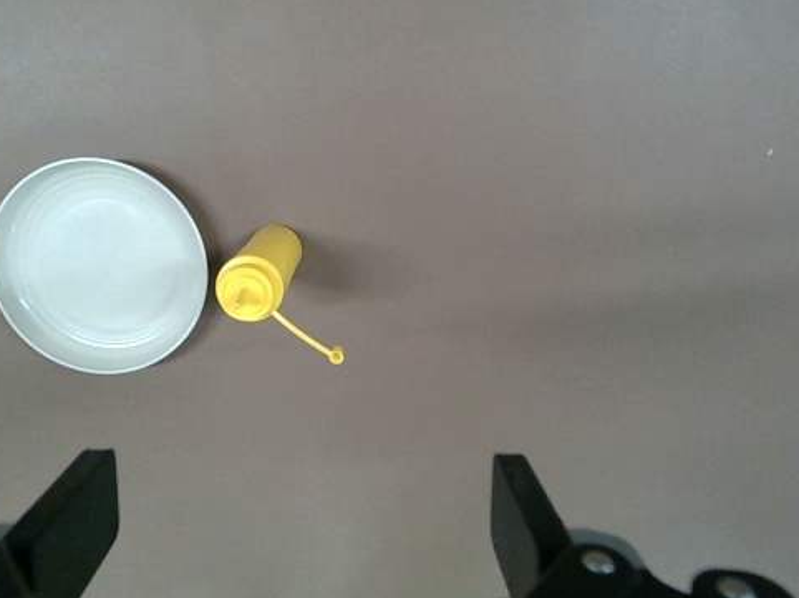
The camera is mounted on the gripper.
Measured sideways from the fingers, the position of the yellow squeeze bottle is 5 centimeters to the left.
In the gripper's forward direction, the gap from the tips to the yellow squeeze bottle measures 27 centimeters.
